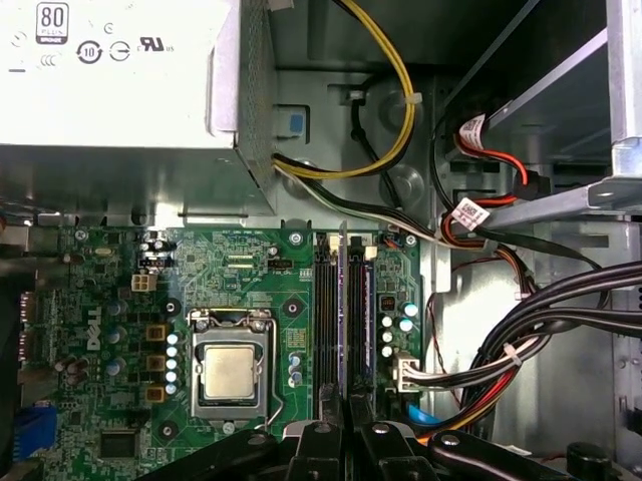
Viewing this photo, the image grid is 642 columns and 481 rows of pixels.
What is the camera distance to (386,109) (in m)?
0.268

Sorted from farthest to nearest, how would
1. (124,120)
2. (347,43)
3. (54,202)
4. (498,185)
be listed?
(498,185) → (347,43) → (54,202) → (124,120)

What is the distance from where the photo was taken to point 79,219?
25.2 cm

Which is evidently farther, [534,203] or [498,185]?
[498,185]

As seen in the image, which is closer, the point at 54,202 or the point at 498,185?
the point at 54,202

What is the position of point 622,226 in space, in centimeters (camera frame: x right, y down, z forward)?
(16.5, -1.0, 21.4)

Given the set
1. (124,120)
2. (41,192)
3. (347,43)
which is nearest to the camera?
(124,120)

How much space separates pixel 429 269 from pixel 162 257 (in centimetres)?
17.1

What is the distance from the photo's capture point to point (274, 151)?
245 mm

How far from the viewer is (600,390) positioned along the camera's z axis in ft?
0.893

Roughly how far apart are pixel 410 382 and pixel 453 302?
71 mm

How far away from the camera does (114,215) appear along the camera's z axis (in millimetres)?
256

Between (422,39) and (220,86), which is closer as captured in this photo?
(220,86)

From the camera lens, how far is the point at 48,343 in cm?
24.1

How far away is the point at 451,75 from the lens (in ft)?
0.864

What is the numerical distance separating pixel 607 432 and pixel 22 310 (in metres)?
0.390

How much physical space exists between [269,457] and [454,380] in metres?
0.133

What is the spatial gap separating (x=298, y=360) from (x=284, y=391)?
2.2 cm

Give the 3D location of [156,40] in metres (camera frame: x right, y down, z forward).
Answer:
(-0.045, -0.057, 0.109)

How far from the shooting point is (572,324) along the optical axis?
187mm

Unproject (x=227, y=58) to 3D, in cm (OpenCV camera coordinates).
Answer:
(-2.6, -5.2, 10.9)

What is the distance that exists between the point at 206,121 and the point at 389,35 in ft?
0.505

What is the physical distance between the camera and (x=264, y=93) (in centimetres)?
18.2
